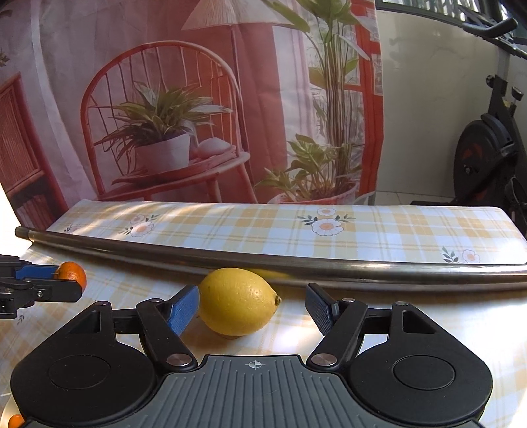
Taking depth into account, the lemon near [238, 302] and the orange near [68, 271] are 15.4 centimetres apart.
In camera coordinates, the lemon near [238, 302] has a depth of 16.6 centimetres.
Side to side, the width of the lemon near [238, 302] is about 5.7 centimetres.
